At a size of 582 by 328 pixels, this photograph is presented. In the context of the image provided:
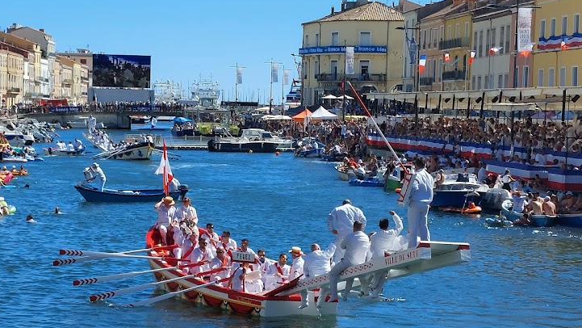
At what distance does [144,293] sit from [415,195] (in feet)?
33.1

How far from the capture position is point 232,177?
242ft

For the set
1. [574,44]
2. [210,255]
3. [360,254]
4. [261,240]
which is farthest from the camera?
[574,44]

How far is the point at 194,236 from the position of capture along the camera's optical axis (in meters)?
28.4

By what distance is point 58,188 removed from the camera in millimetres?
60808

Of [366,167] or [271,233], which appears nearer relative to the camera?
[271,233]

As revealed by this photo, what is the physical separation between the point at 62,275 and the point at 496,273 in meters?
12.4

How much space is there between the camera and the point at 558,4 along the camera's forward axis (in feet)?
224

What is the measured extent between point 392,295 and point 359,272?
7.17 metres

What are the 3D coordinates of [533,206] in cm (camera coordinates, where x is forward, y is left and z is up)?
(4276, -899, -157)

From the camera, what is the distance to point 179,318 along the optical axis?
2642 centimetres

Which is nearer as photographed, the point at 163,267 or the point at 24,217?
the point at 163,267

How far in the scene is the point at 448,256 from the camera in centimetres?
2244

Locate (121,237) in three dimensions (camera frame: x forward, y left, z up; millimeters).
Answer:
(41194, 6131, -2644)

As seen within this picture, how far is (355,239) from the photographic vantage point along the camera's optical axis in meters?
22.6

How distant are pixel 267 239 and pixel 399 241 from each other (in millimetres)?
18565

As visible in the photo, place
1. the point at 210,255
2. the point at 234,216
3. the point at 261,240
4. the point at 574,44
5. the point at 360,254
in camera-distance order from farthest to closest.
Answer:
the point at 574,44, the point at 234,216, the point at 261,240, the point at 210,255, the point at 360,254

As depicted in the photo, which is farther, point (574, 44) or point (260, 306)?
point (574, 44)

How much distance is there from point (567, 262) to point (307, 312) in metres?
12.5

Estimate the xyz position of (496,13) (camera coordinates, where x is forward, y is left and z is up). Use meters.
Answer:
(79.09, -14.11, 10.37)

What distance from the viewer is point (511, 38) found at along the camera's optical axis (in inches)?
3019

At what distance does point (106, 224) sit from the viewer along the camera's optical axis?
147ft

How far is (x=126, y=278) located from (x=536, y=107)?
31130mm
